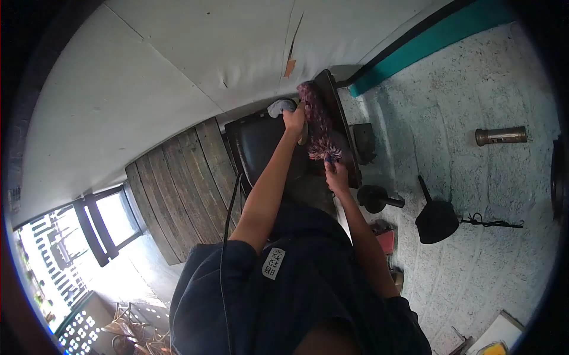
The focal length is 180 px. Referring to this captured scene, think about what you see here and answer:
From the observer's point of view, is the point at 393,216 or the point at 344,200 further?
the point at 393,216

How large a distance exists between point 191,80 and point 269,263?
0.434 m

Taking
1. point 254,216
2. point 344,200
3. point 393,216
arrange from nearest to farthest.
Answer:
point 254,216 → point 344,200 → point 393,216

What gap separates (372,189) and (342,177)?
21.48 inches

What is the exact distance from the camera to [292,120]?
48.1 cm

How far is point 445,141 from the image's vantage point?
43.7 cm

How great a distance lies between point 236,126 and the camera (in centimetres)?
95.5

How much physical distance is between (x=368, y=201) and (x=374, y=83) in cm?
62.5

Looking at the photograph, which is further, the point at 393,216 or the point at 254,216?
the point at 393,216

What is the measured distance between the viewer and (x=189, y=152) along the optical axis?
72.7 centimetres

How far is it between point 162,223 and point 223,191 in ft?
1.280

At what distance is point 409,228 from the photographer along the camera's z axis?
2.564 ft

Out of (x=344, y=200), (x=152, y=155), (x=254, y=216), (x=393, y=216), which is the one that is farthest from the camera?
(x=393, y=216)

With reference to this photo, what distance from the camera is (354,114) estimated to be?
94.3 centimetres

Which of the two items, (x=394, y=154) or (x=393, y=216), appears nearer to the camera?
(x=394, y=154)

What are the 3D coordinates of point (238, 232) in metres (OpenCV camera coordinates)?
(-0.092, 0.097, 0.319)

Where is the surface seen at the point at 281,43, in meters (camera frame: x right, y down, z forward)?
(-0.013, -0.323, 0.337)

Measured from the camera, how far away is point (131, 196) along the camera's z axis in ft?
3.224

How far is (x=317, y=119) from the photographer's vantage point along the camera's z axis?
60.3 cm

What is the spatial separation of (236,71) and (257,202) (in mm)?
347

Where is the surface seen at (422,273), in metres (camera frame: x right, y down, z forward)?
(0.724, 0.503, 0.679)

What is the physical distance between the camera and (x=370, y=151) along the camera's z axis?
2.885 feet

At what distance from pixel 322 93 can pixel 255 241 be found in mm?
585
